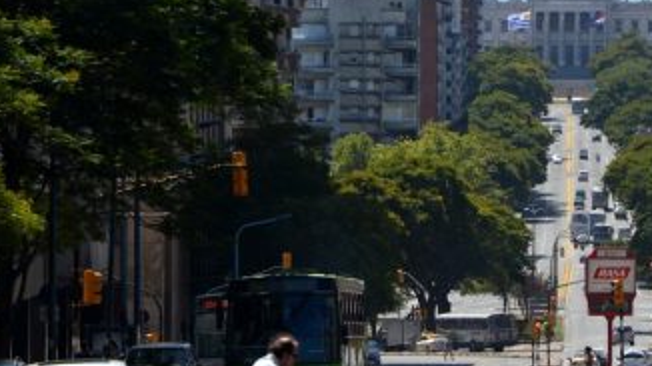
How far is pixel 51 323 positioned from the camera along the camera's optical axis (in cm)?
7014

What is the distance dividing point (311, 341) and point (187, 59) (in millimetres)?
6121

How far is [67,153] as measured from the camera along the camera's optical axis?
57666 millimetres

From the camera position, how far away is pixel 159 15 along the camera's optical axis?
190 feet

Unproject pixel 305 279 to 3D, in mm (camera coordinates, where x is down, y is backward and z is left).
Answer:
(1902, -60054, 416)

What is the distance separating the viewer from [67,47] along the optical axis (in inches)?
2218

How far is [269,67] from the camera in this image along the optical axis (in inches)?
2496

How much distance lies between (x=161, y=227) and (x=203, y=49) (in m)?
10.5

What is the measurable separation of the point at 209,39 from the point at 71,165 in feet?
12.2

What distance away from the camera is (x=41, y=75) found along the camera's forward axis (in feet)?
178

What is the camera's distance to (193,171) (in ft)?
233

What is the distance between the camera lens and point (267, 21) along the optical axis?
64154mm

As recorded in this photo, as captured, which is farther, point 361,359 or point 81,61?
point 361,359

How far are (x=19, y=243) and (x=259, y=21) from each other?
37.0ft

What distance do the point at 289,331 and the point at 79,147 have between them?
5.93 metres

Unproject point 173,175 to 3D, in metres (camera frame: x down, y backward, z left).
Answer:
(-0.18, -69.89, 3.52)

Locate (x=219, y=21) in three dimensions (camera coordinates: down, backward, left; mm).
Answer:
(-3266, -61140, 2157)

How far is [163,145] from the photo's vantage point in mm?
62074

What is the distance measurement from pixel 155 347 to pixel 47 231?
5013 mm
